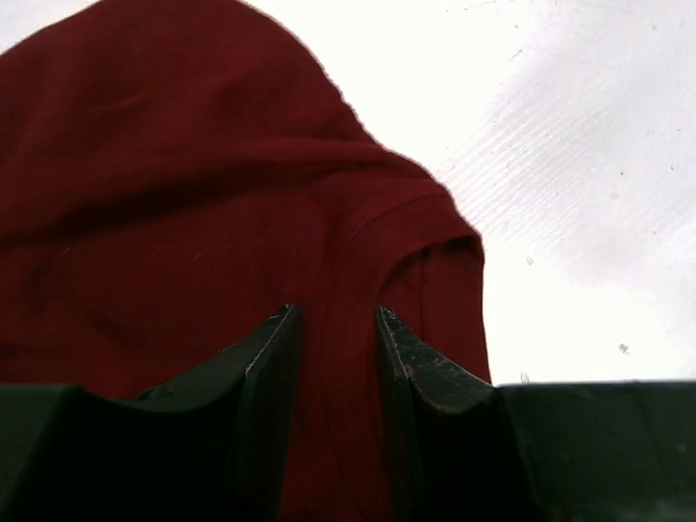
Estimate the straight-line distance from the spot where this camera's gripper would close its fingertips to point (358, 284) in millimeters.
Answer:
14

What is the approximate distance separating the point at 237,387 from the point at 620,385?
0.062 metres

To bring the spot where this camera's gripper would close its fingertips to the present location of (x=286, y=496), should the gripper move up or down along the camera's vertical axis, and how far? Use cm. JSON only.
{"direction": "down", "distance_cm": 6.8}

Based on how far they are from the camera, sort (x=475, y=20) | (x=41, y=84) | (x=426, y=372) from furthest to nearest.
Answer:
(x=475, y=20), (x=41, y=84), (x=426, y=372)

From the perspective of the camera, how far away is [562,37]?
16.9cm

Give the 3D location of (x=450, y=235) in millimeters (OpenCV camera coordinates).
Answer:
(37, -12, 159)

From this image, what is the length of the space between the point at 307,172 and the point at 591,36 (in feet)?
0.418

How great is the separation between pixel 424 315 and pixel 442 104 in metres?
0.085

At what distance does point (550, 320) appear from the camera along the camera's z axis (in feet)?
0.575

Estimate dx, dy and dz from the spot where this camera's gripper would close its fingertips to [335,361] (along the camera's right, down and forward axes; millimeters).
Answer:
(0, 18, 5)

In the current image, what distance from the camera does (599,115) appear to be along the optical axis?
17.1cm

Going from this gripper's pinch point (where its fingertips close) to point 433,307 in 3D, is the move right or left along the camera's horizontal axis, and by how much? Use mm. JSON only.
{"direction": "right", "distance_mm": 37}

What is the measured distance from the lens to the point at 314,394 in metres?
0.156

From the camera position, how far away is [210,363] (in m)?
0.092

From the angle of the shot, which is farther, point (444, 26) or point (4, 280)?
point (444, 26)

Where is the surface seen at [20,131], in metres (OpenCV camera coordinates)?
(-0.115, -0.047, 0.146)

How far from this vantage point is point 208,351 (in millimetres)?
155

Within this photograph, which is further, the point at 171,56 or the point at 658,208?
the point at 658,208

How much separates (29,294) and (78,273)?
0.058ft

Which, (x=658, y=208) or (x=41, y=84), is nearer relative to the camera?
(x=41, y=84)

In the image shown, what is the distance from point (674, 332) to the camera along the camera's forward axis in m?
0.176

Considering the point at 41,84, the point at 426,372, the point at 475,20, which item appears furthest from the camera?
the point at 475,20

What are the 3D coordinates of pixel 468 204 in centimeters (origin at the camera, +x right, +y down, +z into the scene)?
(4.8, -2.5, 17.3)

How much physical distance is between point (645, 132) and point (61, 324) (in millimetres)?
237

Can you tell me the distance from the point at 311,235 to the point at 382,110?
0.059 metres

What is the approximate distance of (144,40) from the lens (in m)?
0.151

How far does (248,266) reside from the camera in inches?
6.16
